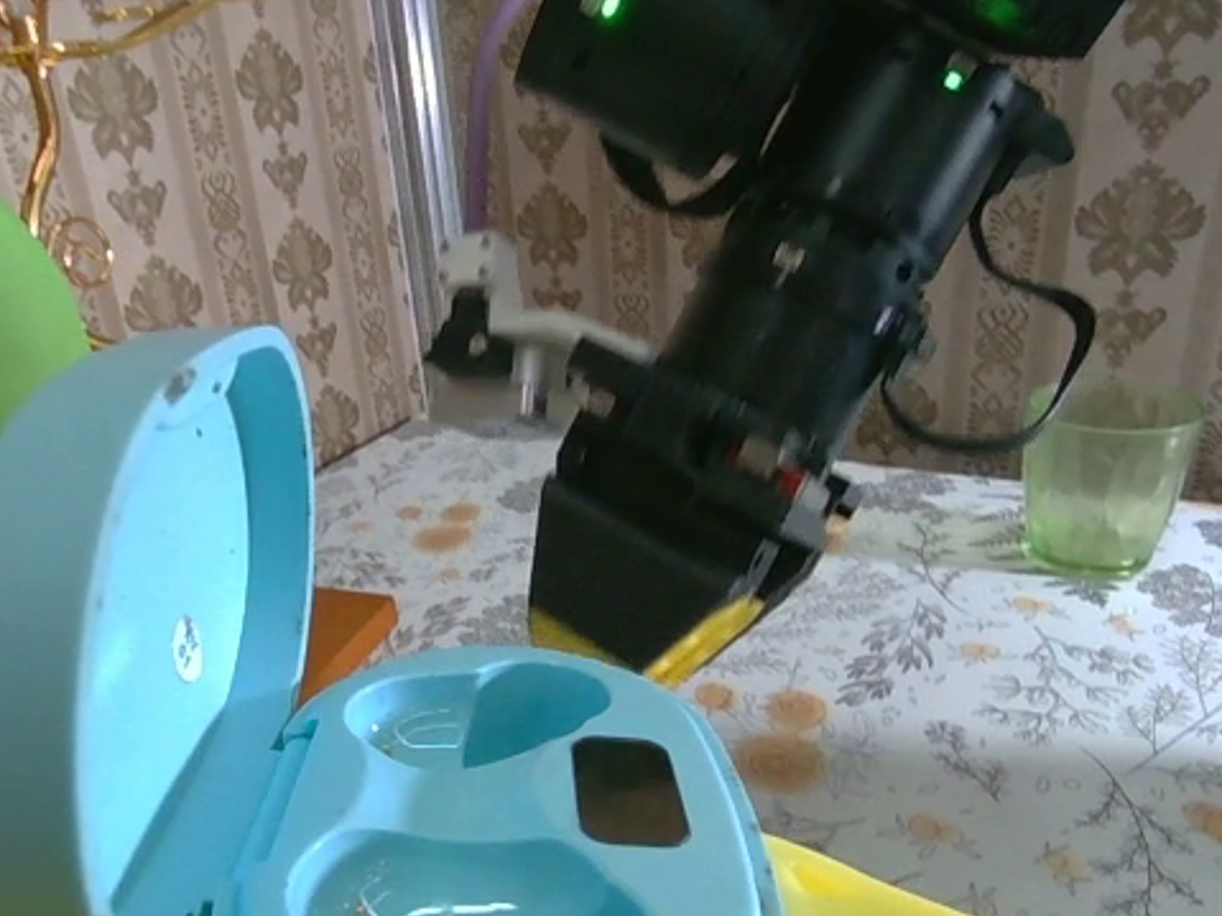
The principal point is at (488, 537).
> In centimetres, what is the displacement from the camera's optical center to the lid? Use the axes x right, y down, z forward.
[-2.7, 0.5, 7.4]
> Report the vector from the camera to the translucent green cup as three numbers in centimetres, with axes x right, y down, z forward.
[31.9, -3.5, 51.0]
